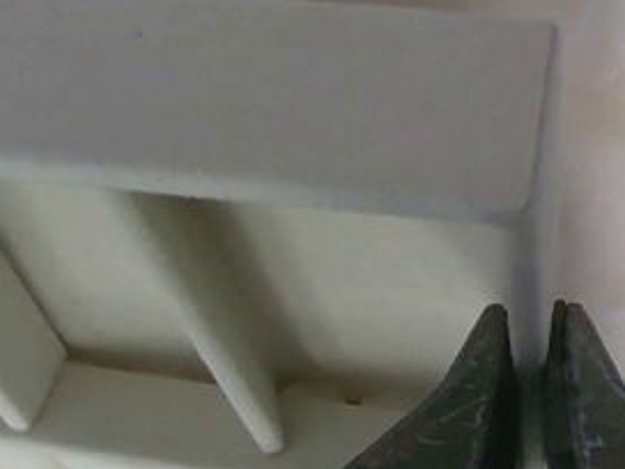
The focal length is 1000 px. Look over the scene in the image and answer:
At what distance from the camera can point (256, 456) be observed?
17.9cm

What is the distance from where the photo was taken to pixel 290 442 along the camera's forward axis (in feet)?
0.59

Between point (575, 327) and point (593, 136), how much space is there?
0.10 meters

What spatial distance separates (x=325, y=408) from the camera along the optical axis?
0.18 m

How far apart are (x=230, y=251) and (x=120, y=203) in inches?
0.79

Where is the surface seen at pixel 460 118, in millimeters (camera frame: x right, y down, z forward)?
(16, -12, 104)

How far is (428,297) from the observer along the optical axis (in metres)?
0.15

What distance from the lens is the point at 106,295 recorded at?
0.18 meters

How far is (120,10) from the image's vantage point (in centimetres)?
12.3

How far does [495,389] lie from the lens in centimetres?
10.5

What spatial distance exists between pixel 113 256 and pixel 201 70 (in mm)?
61

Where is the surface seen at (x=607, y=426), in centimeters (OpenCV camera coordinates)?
(2.8, 1.9, 9.2)

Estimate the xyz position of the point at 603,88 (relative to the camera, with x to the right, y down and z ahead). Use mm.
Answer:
(63, -32, 210)

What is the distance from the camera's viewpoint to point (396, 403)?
0.578 ft

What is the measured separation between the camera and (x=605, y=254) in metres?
0.24

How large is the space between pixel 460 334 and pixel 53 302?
0.236ft

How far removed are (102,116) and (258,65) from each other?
17mm
